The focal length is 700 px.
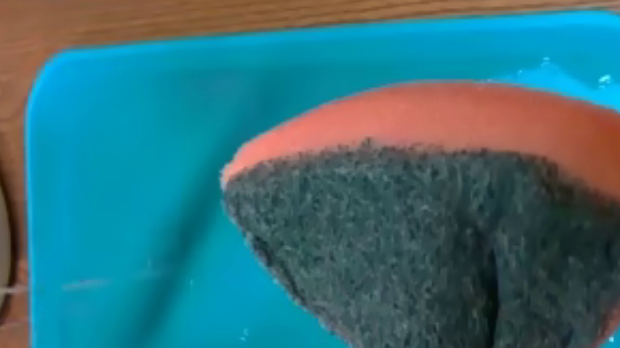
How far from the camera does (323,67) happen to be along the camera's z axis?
35.4 cm

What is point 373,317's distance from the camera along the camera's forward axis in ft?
0.27

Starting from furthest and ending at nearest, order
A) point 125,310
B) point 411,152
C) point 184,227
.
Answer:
point 125,310
point 184,227
point 411,152

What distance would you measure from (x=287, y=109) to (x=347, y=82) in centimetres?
4.0

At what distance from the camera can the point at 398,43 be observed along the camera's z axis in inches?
12.61

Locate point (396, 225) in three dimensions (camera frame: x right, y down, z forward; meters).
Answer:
(0.010, 0.006, 0.079)

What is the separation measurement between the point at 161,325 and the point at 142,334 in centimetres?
1.9

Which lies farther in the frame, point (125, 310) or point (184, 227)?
point (125, 310)

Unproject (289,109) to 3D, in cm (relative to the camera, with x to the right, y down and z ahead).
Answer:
(-0.9, -3.3, 36.9)

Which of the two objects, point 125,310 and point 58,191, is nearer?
point 125,310

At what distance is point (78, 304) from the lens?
0.49m

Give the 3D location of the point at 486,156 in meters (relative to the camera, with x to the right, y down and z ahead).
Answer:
(0.020, -0.002, 0.076)

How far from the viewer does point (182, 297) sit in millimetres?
424

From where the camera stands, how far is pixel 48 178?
1.603 ft

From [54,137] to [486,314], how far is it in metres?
0.45

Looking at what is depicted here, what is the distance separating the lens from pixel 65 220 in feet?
1.61

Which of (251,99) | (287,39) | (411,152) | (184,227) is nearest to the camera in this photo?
(411,152)

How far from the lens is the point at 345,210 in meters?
0.08

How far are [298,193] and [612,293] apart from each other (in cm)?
4.0

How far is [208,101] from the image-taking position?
0.41 m

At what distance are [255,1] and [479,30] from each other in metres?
0.14

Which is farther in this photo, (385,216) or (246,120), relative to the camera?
(246,120)

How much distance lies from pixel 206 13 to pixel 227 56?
0.115 ft
